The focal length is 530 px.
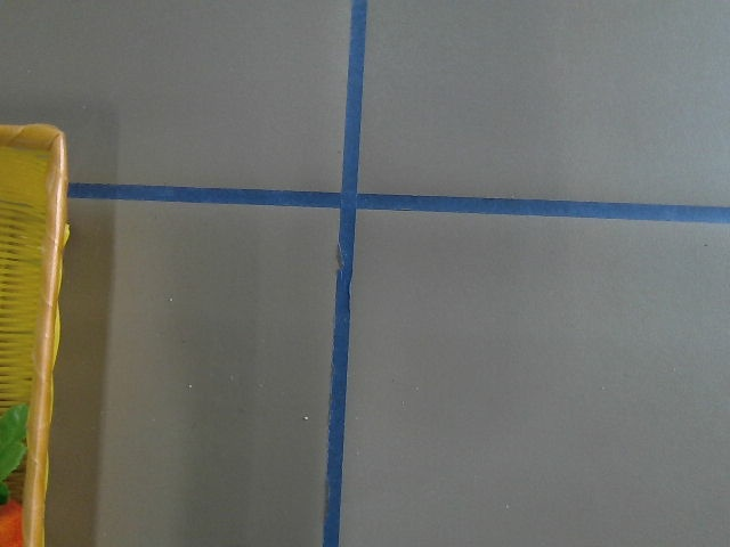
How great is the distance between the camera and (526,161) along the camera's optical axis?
0.34 meters

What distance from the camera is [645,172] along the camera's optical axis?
33.3cm

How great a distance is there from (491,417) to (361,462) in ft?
0.29

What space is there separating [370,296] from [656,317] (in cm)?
18.0

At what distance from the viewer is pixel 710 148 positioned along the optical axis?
33.2 centimetres

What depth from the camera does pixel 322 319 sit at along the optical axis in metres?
0.34

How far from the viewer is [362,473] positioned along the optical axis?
1.100 feet

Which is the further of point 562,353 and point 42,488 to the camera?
point 562,353

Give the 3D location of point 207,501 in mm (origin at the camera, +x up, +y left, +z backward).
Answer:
(-148, 102, -338)

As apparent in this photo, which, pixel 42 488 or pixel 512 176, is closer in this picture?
pixel 42 488

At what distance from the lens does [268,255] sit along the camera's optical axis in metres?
0.34

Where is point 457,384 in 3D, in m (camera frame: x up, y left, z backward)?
(-0.072, -0.058, -0.334)

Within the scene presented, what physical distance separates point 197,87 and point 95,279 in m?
0.14

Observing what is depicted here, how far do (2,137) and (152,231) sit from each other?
95 millimetres

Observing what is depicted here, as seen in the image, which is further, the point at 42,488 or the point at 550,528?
the point at 550,528

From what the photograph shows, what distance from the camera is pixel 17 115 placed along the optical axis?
0.35 metres

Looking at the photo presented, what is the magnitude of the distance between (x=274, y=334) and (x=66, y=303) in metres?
0.14

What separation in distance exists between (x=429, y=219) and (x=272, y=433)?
0.560 ft

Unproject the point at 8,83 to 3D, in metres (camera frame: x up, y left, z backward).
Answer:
(0.127, 0.242, -0.354)

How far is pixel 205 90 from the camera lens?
1.145 ft

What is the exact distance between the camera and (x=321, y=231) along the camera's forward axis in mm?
342
